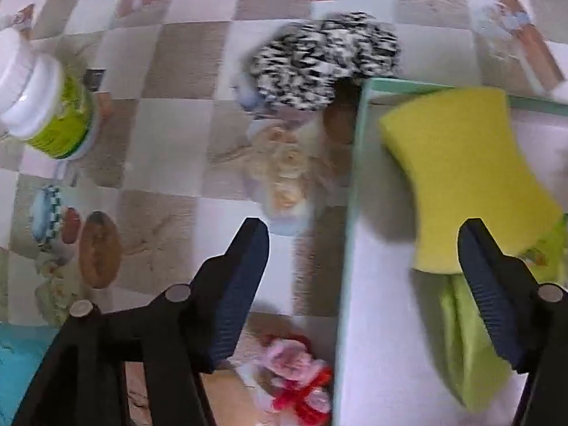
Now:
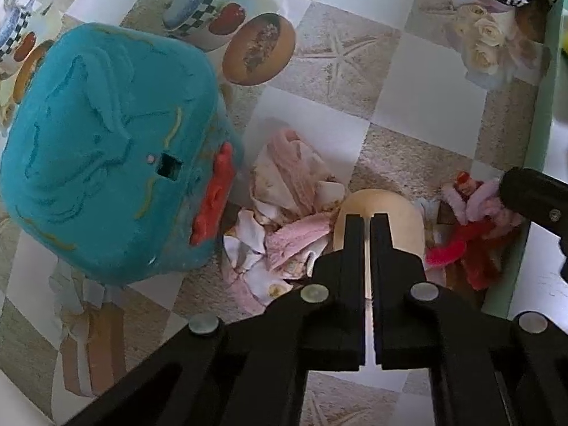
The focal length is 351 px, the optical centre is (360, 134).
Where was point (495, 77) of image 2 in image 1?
[303, 216]
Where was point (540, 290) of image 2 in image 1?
[397, 409]
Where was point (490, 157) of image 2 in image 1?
[310, 308]
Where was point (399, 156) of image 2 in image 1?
hidden
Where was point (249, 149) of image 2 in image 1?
hidden
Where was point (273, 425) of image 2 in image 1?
on the gripper
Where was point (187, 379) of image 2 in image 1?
on the gripper
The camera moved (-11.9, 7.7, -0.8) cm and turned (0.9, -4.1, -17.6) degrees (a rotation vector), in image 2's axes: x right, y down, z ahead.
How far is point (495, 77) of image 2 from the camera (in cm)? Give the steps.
In image 1: (303, 216)
Lens distortion: too large to triangulate
Depth by eye ≈ 21.0 cm
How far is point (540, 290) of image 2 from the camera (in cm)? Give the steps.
In image 1: (397, 409)
Lens distortion: too large to triangulate
Depth by eye ≈ 16.5 cm
